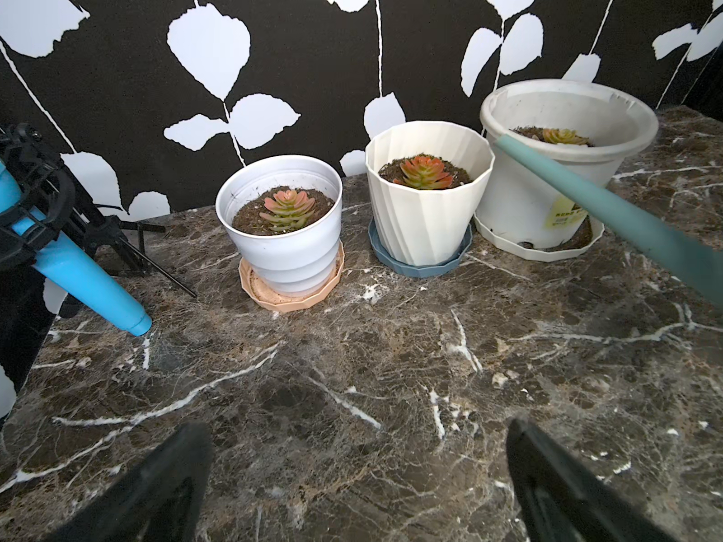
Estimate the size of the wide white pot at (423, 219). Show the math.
Actual span ≈ 16.4 cm
Opposite edges: (427, 121), (437, 263)
Apparent span = √((437 - 427)² + (263 - 121)²) = 142 px
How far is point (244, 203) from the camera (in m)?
0.35
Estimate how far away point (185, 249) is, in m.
0.45
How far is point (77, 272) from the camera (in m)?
0.28
